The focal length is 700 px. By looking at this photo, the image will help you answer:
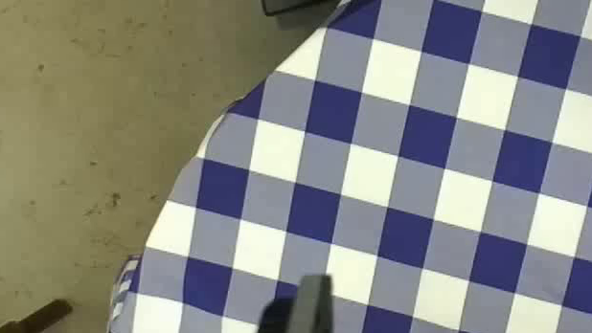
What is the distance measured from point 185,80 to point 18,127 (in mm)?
379

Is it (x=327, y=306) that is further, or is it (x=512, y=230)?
(x=512, y=230)

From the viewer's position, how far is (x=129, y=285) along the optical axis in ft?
2.20

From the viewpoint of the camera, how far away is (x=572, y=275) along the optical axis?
56.6 cm

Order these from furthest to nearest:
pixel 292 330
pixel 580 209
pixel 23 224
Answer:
pixel 23 224
pixel 580 209
pixel 292 330

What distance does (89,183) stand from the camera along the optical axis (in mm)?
1561

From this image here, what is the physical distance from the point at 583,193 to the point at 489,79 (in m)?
0.12

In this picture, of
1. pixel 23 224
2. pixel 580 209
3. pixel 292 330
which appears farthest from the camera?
pixel 23 224

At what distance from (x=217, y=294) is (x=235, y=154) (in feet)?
0.42

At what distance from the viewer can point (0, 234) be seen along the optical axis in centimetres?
161.8

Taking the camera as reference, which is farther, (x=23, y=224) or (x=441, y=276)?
(x=23, y=224)

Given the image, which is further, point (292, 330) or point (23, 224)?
point (23, 224)

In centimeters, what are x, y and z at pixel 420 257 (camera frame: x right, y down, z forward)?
(10.7, 7.9, 59.3)

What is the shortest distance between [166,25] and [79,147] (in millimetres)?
320

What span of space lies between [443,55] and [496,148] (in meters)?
0.09

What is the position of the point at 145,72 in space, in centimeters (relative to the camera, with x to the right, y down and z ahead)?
(-30.1, -18.9, 150.9)

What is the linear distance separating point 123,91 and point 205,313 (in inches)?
37.84

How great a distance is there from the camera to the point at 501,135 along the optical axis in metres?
0.57

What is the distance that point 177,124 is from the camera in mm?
1505

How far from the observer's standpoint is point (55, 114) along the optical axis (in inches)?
61.52

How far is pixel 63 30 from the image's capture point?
1539 mm

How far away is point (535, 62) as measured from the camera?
0.56 meters

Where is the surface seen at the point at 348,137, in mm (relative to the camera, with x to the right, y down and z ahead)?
(46, -25, 606)
